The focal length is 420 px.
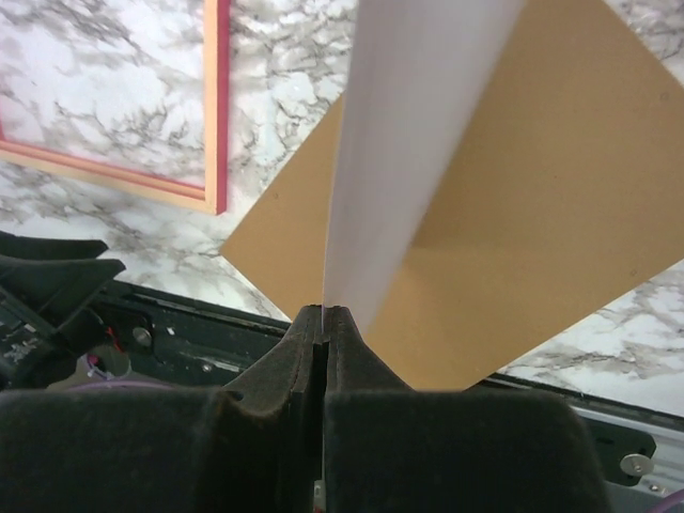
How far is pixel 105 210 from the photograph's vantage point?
513mm

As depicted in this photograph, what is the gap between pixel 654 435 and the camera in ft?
1.37

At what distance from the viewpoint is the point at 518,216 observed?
371mm

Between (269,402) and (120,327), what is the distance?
1.985 feet

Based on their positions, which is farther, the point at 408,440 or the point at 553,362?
the point at 553,362

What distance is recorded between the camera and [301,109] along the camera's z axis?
391 millimetres

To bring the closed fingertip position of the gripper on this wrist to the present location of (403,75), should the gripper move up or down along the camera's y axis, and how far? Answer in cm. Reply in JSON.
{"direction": "up", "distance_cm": 16.0}

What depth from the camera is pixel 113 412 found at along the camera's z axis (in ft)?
0.11

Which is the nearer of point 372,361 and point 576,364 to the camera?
point 372,361

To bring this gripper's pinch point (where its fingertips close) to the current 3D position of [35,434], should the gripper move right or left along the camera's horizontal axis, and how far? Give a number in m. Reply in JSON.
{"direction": "left", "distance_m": 0.017}

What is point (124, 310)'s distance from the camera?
57.0cm

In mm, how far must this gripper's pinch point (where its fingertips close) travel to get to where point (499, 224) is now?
276

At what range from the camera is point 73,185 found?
0.51 meters

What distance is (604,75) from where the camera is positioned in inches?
12.28

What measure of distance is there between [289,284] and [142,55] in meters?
0.28

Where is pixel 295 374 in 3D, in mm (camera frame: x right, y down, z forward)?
(-10, 23, 84)

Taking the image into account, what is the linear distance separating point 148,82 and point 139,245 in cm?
19.7

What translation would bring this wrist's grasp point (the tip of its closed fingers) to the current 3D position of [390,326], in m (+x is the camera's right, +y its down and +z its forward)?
(0.056, 0.054, 0.307)

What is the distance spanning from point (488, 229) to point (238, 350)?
347mm

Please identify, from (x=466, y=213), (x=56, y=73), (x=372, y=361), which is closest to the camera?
(x=372, y=361)

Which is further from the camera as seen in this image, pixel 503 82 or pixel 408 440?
pixel 503 82

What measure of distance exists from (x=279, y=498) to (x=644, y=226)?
0.39 m

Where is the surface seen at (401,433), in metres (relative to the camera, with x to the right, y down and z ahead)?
(0.004, 0.013, 0.031)

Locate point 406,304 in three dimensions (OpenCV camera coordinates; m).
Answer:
(0.064, 0.047, 0.439)

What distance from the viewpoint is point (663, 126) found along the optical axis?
31.4 centimetres

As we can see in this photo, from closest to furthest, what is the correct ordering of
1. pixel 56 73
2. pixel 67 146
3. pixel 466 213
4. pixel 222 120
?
pixel 466 213 → pixel 222 120 → pixel 56 73 → pixel 67 146

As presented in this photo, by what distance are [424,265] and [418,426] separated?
39.0 centimetres
